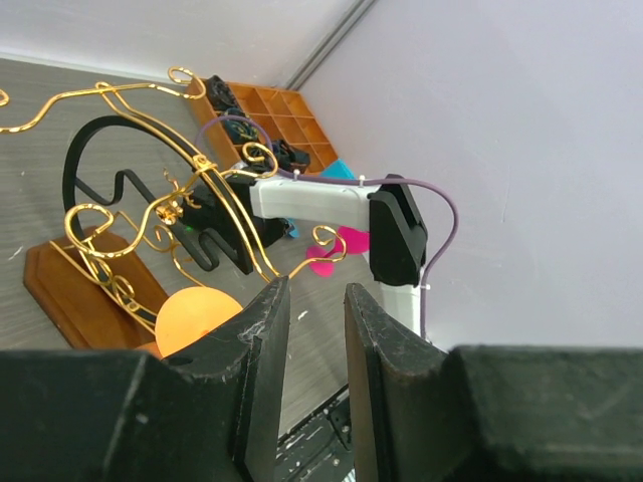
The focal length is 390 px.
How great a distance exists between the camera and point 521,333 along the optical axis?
838 mm

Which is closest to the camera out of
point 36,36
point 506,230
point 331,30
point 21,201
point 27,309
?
point 27,309

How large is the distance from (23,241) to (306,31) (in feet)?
2.451

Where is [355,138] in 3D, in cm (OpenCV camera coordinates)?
(8.7, -26.6, 100.4)

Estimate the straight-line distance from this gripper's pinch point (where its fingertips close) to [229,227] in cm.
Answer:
44.6

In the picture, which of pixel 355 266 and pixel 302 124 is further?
pixel 302 124

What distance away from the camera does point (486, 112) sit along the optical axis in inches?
31.74

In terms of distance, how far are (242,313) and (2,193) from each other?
560 mm

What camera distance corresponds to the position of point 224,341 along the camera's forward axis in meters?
0.085

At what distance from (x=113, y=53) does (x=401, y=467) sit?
33.55 inches

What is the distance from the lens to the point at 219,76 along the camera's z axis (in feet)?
2.982

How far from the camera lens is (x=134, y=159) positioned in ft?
2.170

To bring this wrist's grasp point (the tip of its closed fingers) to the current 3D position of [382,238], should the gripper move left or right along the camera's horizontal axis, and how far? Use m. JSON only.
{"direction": "right", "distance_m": 0.079}

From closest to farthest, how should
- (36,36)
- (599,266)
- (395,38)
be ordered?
(36,36), (599,266), (395,38)

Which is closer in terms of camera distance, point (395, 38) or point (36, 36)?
point (36, 36)

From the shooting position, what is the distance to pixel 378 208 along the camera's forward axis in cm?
47.5

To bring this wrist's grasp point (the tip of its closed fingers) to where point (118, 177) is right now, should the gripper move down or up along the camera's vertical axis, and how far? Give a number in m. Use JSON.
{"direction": "up", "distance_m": 0.084}

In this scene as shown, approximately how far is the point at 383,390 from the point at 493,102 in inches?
34.02

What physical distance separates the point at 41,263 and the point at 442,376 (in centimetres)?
56.1

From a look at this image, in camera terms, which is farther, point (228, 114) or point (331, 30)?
point (331, 30)

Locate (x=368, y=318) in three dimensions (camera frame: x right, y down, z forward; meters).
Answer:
(0.012, 0.020, 0.102)

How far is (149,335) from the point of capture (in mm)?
516

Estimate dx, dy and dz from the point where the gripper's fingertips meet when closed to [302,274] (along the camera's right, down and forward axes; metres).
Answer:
(-0.035, 0.049, 0.645)

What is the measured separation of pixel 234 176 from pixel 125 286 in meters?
0.215

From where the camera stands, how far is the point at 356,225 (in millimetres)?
516

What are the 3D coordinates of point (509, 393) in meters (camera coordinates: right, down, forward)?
(0.016, 0.013, 0.032)

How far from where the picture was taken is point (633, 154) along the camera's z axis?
67.4 centimetres
